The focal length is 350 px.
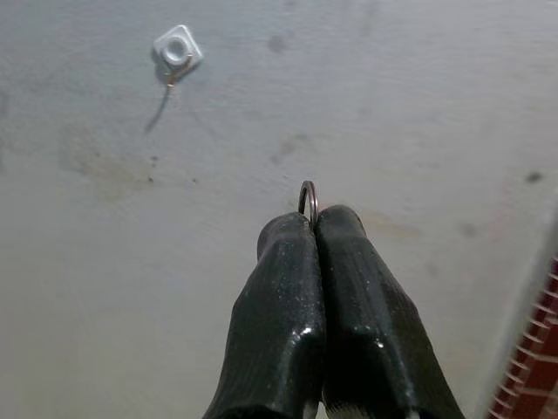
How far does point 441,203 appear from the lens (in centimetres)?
39.7

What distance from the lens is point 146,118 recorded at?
38.6 centimetres

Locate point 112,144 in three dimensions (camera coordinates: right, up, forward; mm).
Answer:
(-189, 70, 397)

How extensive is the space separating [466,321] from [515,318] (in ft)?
0.183

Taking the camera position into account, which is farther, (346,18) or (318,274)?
(346,18)

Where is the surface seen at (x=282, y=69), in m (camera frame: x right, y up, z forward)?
(0.003, 0.143, 0.366)

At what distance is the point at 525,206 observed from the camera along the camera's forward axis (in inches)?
15.33

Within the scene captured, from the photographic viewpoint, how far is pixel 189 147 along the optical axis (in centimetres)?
39.2

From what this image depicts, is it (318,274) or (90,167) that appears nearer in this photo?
(318,274)

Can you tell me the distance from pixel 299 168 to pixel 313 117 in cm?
5.7

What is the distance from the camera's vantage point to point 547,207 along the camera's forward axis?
1.271 feet

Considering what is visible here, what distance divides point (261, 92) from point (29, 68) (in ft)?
0.823

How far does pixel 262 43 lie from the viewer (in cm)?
35.9

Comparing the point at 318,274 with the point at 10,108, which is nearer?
the point at 318,274

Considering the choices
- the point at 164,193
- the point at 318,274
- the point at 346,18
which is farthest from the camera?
the point at 164,193

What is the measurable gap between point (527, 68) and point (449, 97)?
0.256 ft

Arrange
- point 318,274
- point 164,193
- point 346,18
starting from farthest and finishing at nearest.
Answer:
point 164,193
point 346,18
point 318,274

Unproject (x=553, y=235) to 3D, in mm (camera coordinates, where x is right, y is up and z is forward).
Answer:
(307, -32, 393)

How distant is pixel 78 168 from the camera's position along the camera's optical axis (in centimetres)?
40.8

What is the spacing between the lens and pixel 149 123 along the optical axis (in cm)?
38.7

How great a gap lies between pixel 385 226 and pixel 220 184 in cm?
19.7

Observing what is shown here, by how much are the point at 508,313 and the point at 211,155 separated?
40.1 centimetres

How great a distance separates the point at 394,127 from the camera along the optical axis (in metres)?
0.377
